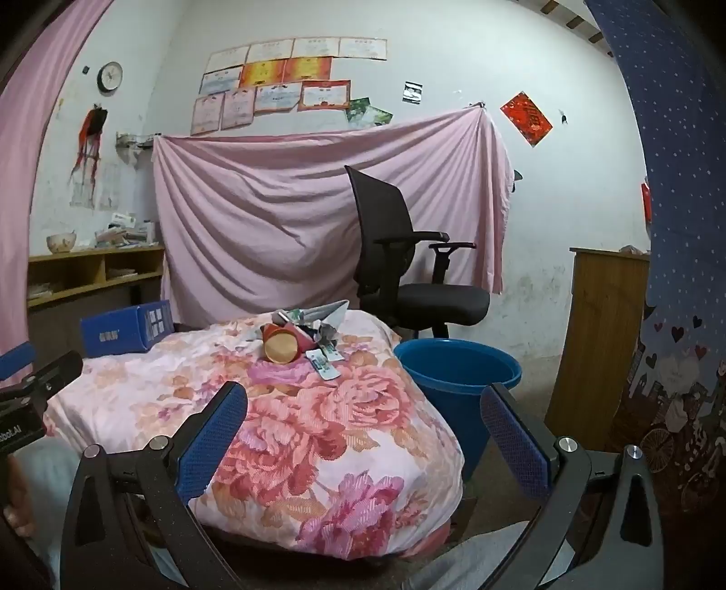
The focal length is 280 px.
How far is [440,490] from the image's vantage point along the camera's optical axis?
22.2 cm

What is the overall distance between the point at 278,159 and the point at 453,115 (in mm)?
972

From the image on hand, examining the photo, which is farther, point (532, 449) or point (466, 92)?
point (466, 92)

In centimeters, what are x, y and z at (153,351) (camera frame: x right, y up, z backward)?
(-35.7, -8.2, -38.0)

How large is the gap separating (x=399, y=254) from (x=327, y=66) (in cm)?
128.6

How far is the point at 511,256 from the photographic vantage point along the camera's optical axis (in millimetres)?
1426

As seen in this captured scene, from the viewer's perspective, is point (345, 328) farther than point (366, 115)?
No

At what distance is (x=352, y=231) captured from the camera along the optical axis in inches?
50.81

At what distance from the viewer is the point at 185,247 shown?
47.50 inches

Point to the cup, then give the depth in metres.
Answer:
[284,346], 0.381 metres

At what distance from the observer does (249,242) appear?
124.7 centimetres

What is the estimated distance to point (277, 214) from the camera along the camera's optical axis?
4.082 feet

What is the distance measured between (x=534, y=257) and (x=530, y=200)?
13.53 inches

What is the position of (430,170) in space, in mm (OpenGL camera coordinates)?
(361, 674, -1276)

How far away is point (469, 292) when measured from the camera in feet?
3.38

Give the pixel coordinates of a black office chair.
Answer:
(408, 263)

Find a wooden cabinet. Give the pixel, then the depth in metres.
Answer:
(598, 336), 0.595 metres

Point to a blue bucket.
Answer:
[458, 376]

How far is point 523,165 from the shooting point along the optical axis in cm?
132.2

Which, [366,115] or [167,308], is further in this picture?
[366,115]

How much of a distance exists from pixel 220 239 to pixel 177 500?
139.9 cm
